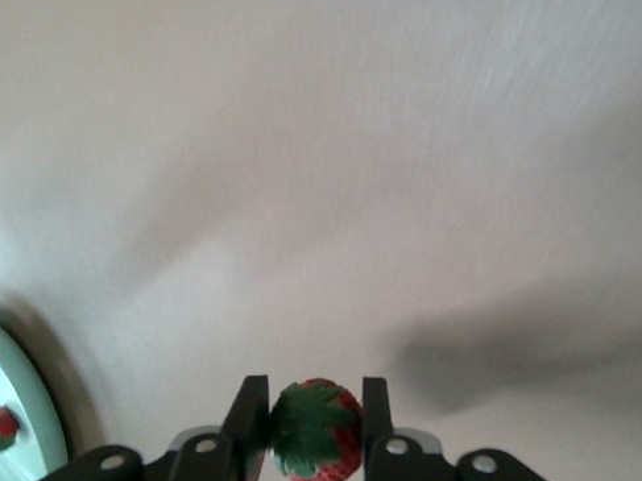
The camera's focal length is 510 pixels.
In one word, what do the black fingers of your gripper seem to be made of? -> Plastic
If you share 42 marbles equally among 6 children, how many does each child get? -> Each child gets 7 marbles.
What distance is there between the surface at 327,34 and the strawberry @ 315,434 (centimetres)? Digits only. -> 13.0
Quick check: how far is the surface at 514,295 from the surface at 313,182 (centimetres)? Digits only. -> 8.5
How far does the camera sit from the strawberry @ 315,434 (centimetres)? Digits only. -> 14.2
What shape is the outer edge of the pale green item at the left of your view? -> Curved, like part of a circle
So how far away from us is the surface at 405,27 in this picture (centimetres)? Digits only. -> 15.9
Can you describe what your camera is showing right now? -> My black gripper is holding a red strawberry with green leaves above a plain pale surface, and part of a light green, rounded dish with another strawberry on it shows at the left edge.
